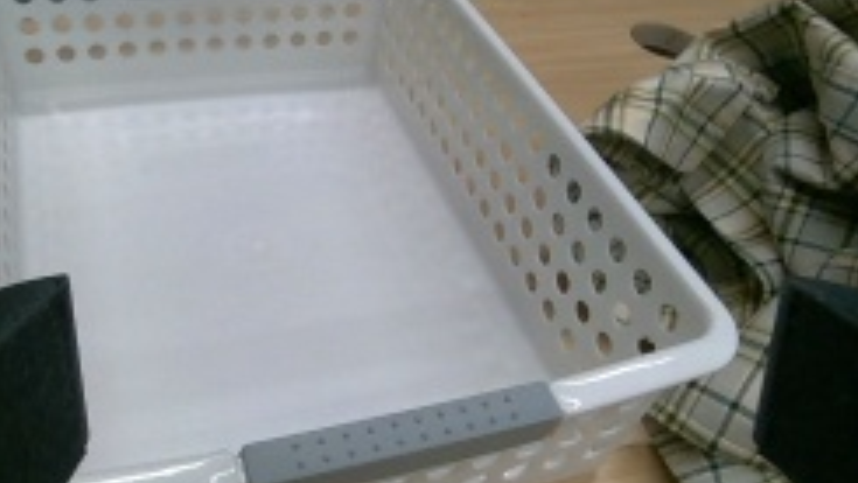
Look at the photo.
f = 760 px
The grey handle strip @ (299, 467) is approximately 1.3 cm in width.
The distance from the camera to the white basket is 34.1 cm.
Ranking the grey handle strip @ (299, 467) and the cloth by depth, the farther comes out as the cloth.
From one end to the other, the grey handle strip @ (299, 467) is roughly 7.7 cm.
